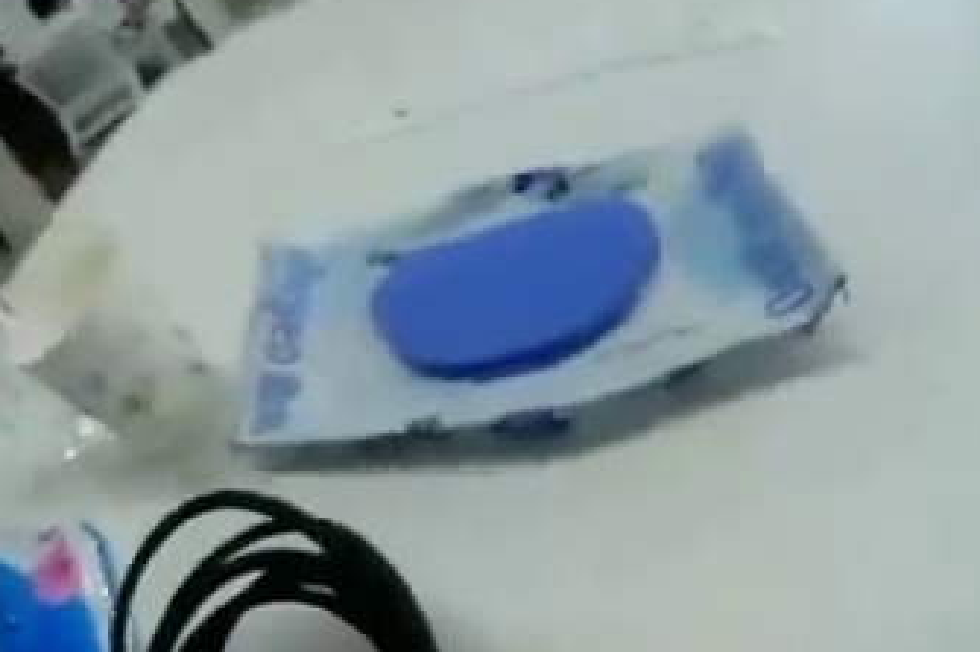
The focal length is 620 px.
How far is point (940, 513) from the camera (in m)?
0.12
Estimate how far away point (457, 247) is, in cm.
23.7
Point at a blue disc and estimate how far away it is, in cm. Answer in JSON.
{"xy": [487, 305], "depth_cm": 20.9}
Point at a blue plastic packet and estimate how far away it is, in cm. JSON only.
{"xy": [39, 586], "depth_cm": 23.2}
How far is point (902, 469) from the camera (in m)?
0.13
